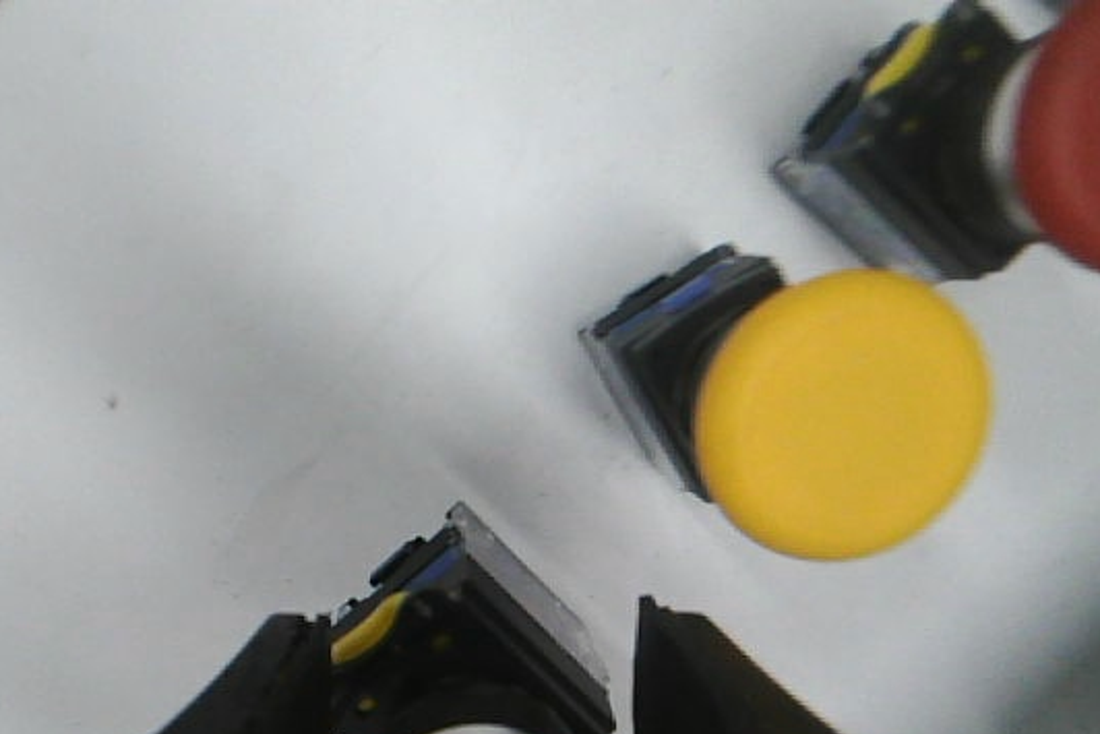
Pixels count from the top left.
The distance from the camera to the yellow strip near (350,646) comes out to 15 cm.
The real-world width of the yellow button near (842,404) is close to 4 cm.
